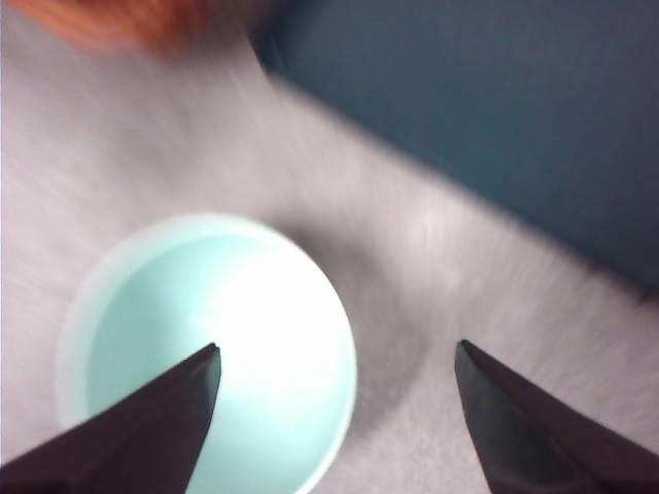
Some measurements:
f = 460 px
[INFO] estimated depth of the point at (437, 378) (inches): 9
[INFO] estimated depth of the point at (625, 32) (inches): 9
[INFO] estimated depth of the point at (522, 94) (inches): 9
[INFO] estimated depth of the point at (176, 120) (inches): 11
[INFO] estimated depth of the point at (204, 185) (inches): 10
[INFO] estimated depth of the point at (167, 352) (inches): 9
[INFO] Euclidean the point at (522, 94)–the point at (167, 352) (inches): 9
